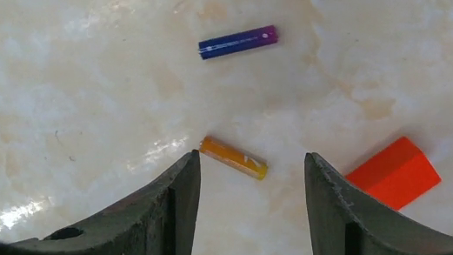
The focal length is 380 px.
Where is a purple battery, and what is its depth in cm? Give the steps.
Location: (252, 38)
Endpoints: (199, 51), (277, 33)
Span in the image = sqrt((277 - 199)^2 + (51 - 33)^2) = 80 px
True span: about 4.4 cm
Distance = focal length * true span / span in the image = 380 * 4.4 / 80 = 20.9 cm
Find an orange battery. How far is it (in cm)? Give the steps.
Location: (214, 149)
Endpoints: (202, 143), (266, 172)
Span in the image = sqrt((266 - 202)^2 + (172 - 143)^2) = 70 px
True span: about 4.3 cm
Distance = focal length * true span / span in the image = 380 * 4.3 / 70 = 23.3 cm
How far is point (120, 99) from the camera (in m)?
0.220
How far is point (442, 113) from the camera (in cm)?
23.3
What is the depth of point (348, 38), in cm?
21.6
